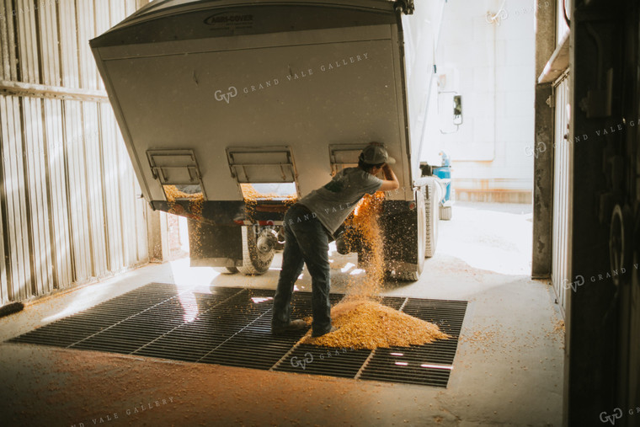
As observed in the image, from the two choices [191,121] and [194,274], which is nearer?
[191,121]

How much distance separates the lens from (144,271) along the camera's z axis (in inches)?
323

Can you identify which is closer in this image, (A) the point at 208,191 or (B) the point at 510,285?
(A) the point at 208,191

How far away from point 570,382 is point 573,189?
959 mm

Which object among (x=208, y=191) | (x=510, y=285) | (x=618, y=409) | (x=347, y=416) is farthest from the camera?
(x=510, y=285)

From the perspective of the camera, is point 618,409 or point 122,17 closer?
point 618,409

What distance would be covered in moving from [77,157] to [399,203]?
4543 mm

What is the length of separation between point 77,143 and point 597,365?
22.1ft

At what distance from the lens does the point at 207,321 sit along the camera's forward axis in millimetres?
5738

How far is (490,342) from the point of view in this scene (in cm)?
479

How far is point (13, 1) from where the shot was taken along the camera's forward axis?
6324 mm

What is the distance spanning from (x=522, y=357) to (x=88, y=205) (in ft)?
19.3

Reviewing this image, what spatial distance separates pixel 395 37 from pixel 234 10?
52.4 inches

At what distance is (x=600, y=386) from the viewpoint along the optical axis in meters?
2.64

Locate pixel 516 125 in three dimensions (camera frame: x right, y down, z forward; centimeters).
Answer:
(536, -239, 1459)

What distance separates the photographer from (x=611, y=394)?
8.68ft

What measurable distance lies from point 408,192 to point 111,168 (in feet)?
15.7

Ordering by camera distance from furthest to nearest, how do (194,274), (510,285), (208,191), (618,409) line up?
(194,274) → (510,285) → (208,191) → (618,409)

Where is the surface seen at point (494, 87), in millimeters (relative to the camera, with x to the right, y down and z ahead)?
(4765, -3444, 14609)

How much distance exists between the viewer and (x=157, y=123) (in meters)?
5.18

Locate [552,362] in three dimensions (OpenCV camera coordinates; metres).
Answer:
(1.86, 1.19, 4.29)

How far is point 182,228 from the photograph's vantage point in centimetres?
947

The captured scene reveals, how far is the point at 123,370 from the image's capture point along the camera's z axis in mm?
4473
